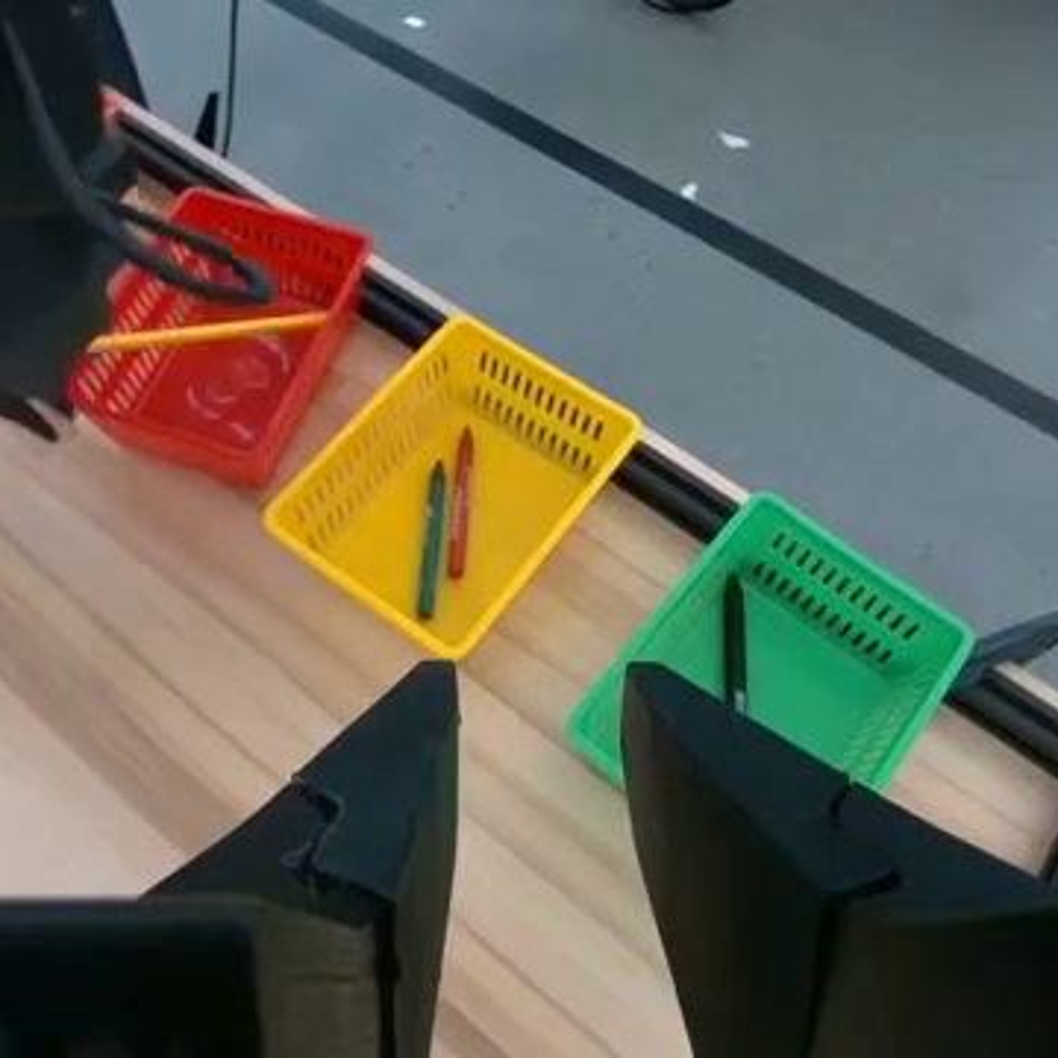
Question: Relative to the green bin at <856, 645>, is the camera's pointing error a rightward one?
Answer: no

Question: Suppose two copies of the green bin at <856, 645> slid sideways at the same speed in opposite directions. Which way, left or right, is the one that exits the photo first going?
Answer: right

